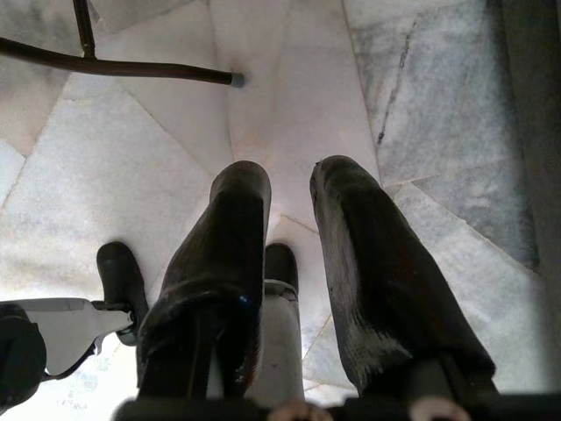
Question: Along the viewing direction, how far away is the spot at pixel <473, 123>?
Answer: 0.651 m

Question: Checking: how far is the spot at pixel <473, 123> from the spot at pixel <123, 98>?
Answer: 0.652 m

Question: What's the z-distance of the spot at pixel <29, 225> from the camera?
Answer: 0.694 m

Question: How far from the camera would you say the spot at pixel <374, 94> is?
Answer: 0.654 m

Question: Using depth, how far is the spot at pixel <374, 94> from the spot at pixel <29, 225>?
Answer: 0.699 m

Question: Please tell me the depth of the spot at pixel <123, 98> as seen from the camera.
Answer: 0.677 m

Question: Compute the depth of the spot at pixel <193, 115> in camera coordinates.
Answer: 0.668 m

